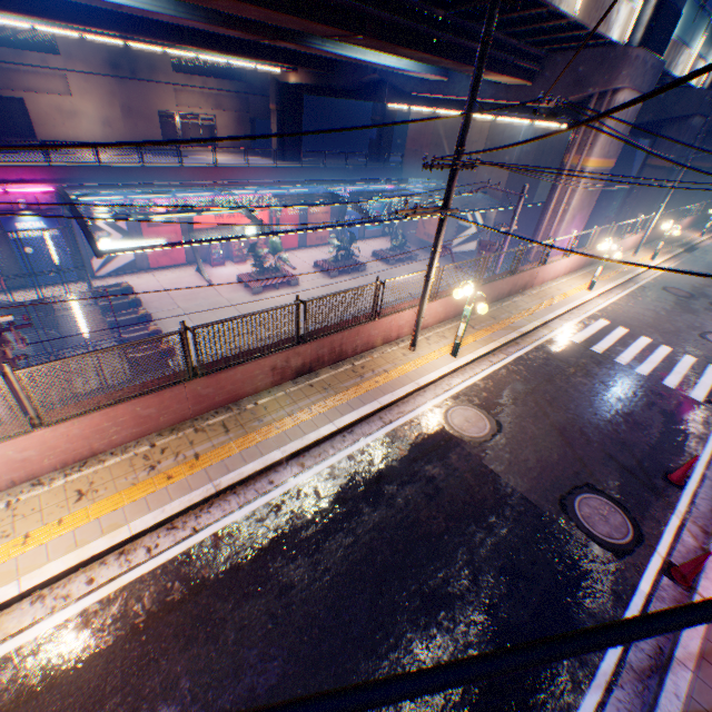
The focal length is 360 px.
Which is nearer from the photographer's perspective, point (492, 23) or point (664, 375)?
point (492, 23)

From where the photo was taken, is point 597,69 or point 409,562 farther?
point 597,69

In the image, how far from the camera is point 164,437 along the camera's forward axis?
7.30 m

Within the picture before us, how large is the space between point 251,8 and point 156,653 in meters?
14.3

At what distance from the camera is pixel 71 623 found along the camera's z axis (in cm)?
487

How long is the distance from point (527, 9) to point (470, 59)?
2772mm

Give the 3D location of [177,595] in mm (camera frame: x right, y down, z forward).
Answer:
(-2639, 3543, 5262)

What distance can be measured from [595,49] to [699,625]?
69.4ft

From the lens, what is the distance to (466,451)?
818cm

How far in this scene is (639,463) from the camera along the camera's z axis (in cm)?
845

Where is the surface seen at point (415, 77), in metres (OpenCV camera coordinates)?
(3.68, -17.21, 21.98)

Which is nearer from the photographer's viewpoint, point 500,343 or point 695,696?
point 695,696

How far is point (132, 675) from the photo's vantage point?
177 inches

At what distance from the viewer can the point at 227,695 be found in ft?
14.6

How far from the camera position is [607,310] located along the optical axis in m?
15.8

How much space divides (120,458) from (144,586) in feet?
8.16

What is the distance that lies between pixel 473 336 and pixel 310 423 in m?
6.83

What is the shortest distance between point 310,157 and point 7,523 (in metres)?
51.1

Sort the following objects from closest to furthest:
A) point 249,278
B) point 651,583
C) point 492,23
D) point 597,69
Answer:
point 651,583, point 492,23, point 597,69, point 249,278

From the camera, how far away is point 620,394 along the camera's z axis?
10.7 meters

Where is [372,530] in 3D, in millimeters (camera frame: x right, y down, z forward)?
(290, 3133, 6406)

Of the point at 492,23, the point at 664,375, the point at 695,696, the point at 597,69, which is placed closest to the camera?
the point at 695,696

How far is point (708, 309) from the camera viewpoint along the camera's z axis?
17219 millimetres
